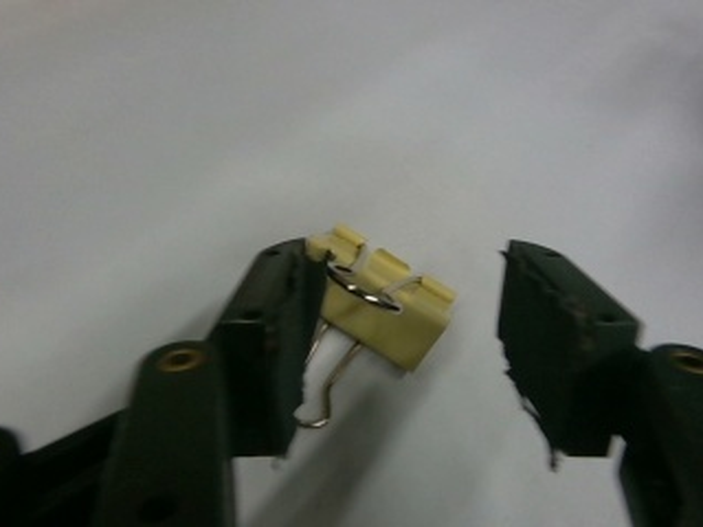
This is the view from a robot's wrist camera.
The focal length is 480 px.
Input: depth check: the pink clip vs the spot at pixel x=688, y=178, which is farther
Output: No pink clip in this image.
Input: Where in the image do you see a small yellow binder clip, and how far from the camera (in mm)?
Output: x=387, y=315, 122 mm
